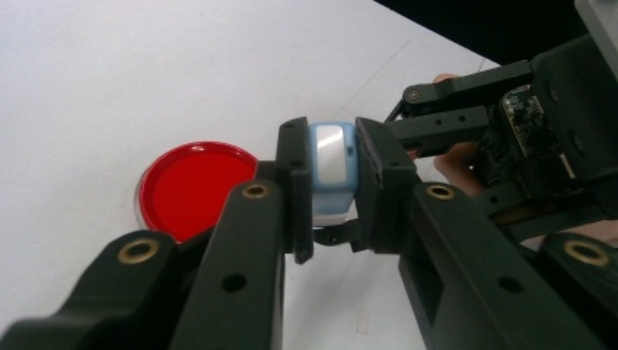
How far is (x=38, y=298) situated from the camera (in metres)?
0.146

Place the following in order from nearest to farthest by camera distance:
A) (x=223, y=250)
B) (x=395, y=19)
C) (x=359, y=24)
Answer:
(x=223, y=250) < (x=359, y=24) < (x=395, y=19)

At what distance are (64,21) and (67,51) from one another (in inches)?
1.62

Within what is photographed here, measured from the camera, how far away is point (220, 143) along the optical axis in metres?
0.205

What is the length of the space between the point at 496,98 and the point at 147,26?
287mm

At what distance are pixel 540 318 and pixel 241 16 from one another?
0.360m

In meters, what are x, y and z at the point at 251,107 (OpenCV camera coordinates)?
(-0.047, -0.055, 0.256)

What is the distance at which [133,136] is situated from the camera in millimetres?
212

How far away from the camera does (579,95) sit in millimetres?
97

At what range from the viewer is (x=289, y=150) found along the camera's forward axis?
9.4 cm

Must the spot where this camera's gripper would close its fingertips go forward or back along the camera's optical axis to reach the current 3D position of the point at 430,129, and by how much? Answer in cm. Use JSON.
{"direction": "forward", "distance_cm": 3.4}

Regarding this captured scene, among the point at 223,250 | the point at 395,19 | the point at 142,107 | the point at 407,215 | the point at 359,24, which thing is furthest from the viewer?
the point at 395,19

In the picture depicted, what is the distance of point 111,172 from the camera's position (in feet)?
0.631

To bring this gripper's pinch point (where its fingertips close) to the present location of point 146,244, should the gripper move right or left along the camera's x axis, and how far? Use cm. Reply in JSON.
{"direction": "left", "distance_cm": 3.7}

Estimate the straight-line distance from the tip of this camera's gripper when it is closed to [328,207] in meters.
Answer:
0.016

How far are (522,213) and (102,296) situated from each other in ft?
0.476

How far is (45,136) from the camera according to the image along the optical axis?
195 mm

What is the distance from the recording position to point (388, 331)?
177 mm

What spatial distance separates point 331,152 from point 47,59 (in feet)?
0.822

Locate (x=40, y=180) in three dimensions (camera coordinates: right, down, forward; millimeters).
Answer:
(-153, 3, 178)

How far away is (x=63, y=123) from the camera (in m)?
0.204

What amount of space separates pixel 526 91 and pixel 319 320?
147 millimetres

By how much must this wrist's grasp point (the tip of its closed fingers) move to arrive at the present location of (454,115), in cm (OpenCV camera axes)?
(6.0, -2.2, 3.3)

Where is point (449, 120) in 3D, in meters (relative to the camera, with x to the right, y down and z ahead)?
(0.062, -0.024, 0.140)

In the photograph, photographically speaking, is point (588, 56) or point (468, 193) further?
point (468, 193)

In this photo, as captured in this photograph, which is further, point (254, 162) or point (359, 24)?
point (359, 24)
